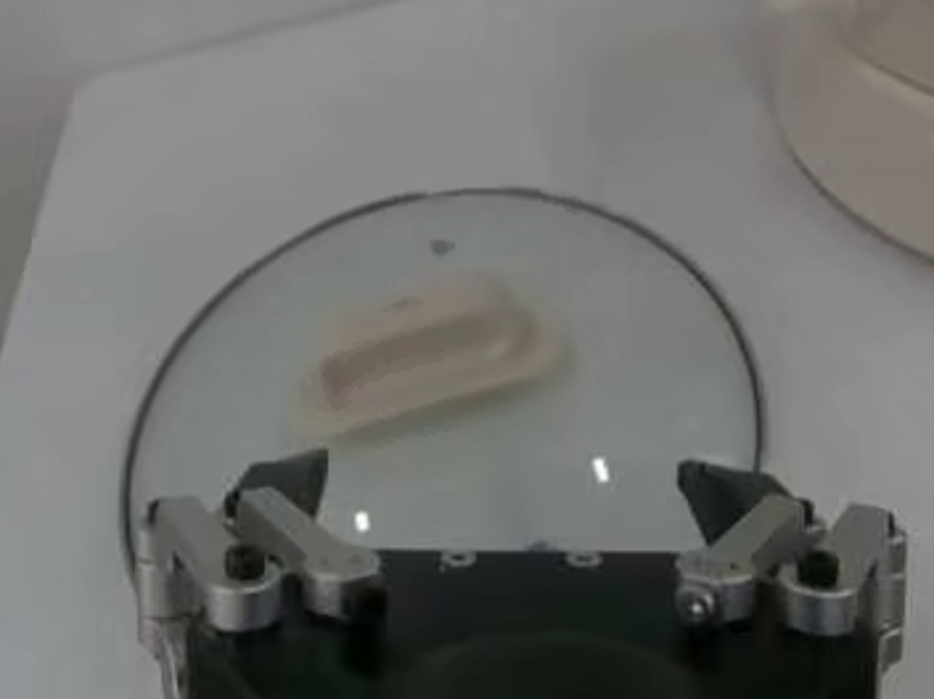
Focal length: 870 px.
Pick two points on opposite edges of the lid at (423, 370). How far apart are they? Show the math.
Actual size ≈ 27.3 cm
Opposite edges: (162, 370), (750, 370)
Size in pixels = 750 - 162 = 588 px
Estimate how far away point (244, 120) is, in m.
0.571
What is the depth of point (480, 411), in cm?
37.5
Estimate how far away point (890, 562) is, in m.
0.166
